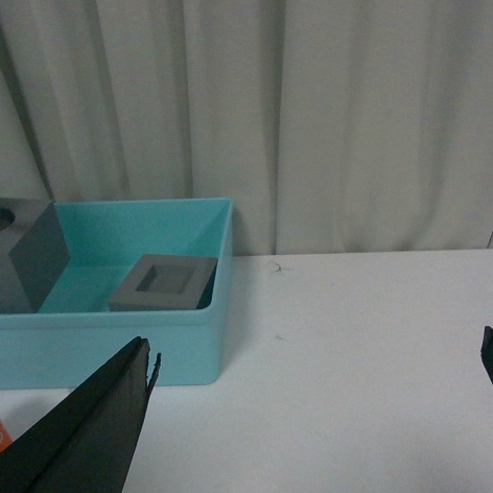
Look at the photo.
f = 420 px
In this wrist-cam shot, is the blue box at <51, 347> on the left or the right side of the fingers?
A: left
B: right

A

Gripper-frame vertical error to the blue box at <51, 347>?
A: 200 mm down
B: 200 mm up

A

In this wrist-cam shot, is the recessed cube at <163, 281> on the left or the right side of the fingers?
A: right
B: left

B

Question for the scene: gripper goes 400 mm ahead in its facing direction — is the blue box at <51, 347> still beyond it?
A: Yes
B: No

B

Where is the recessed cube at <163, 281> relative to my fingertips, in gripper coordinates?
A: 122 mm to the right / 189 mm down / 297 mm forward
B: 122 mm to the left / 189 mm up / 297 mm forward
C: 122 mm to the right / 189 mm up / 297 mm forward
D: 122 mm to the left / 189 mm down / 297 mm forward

D

